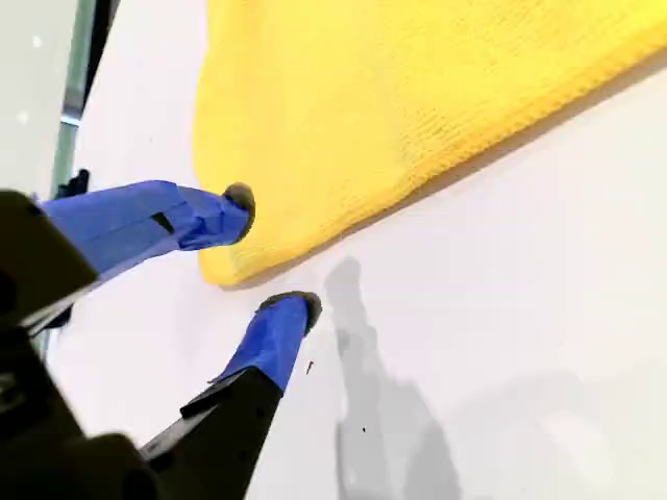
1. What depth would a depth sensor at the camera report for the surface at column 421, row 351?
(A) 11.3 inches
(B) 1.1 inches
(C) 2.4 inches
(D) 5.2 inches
D
